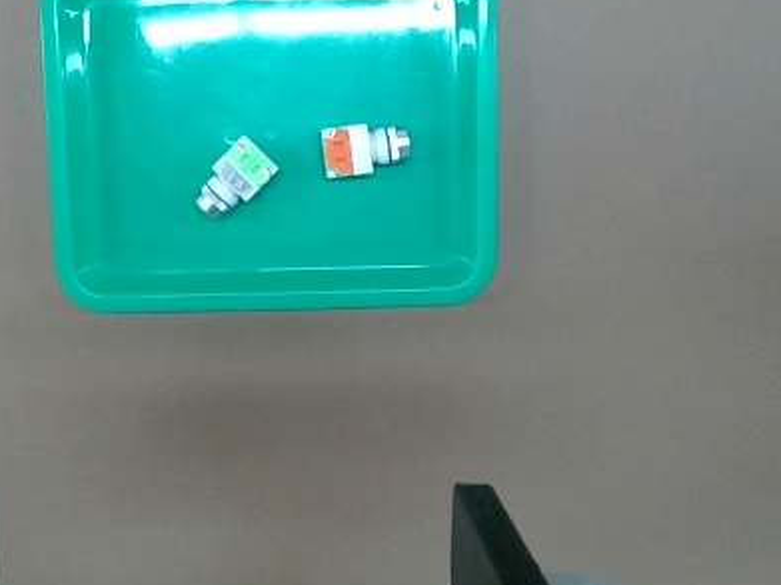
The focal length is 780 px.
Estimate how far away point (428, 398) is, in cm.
61.4
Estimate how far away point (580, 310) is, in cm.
60.2
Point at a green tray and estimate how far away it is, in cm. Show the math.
Position in the image: (178, 54)
Opposite edges: (48, 137), (495, 123)
Span in the image = sqrt((495 - 48)**2 + (137 - 123)**2) = 447 px
Physical span ~ 32.9 cm
Distance = focal length * physical span / span in the image = 780 * 32.9 / 447 = 57.4 cm
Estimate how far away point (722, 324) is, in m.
0.600
